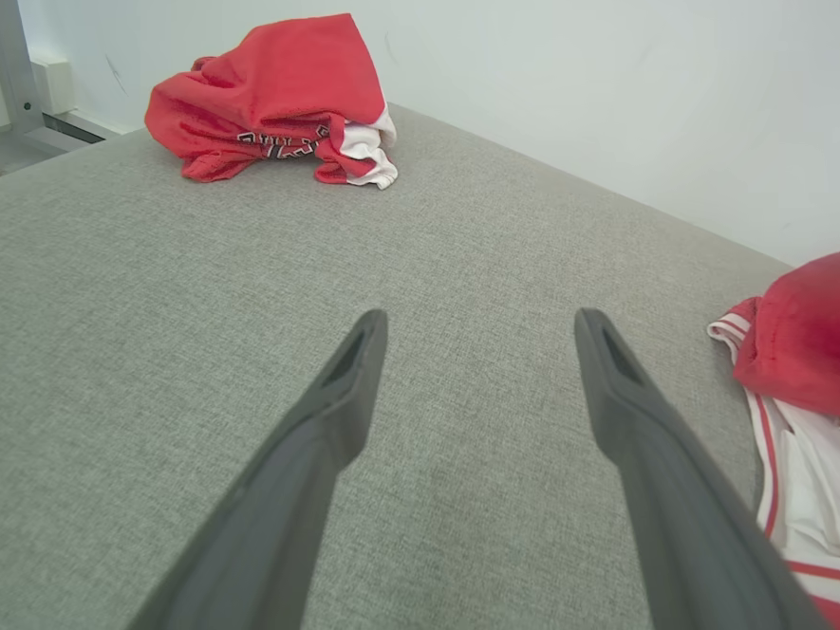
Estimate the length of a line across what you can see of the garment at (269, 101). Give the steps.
Real size ≈ 14.8 cm
Edges: (150, 101), (384, 101)
Size in the image = 384 − 150 = 234 px
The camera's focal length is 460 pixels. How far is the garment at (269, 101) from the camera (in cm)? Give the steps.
Depth = focal length × real size ÷ size in the image = 460 × 14.8 ÷ 234 = 29.1 cm
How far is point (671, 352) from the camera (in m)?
0.261
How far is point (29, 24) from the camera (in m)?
0.707
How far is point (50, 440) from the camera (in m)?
0.155
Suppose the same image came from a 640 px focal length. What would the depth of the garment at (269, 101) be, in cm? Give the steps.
Depth = focal length × real size ÷ size in the image = 640 × 14.8 ÷ 234 = 40.5 cm
